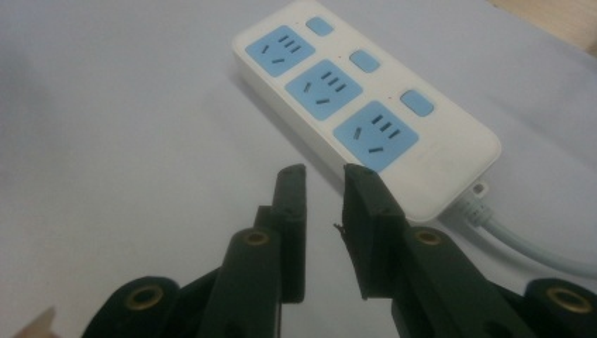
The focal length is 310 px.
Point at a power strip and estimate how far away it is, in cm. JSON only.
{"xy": [376, 121], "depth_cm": 16.9}
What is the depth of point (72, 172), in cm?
20.0
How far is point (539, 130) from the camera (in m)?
0.197
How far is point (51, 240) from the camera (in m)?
0.181
